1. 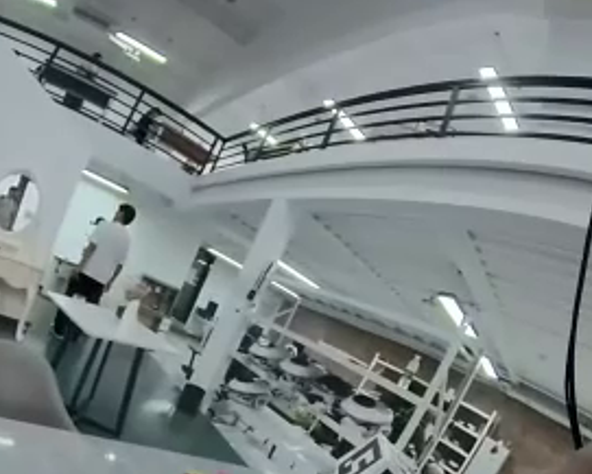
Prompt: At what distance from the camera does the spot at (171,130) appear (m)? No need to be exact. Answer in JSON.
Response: {"result_m": 5.3}

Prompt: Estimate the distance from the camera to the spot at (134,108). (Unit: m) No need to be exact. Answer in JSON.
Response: {"result_m": 4.9}

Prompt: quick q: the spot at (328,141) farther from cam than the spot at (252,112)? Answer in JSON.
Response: {"result": false}

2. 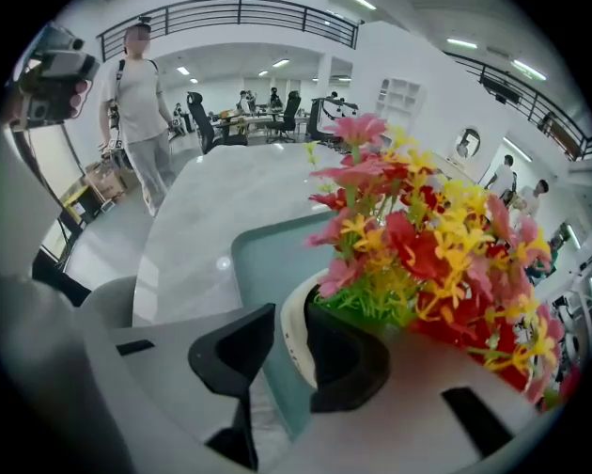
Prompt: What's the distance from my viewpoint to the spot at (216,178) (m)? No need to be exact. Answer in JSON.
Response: {"result_m": 0.4}

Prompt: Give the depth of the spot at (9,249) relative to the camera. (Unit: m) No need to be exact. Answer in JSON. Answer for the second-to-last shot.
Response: {"result_m": 2.5}

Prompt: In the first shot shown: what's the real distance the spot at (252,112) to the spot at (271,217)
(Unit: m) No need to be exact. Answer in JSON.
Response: {"result_m": 4.9}

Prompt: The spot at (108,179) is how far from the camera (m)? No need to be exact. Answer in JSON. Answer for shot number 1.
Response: {"result_m": 5.1}

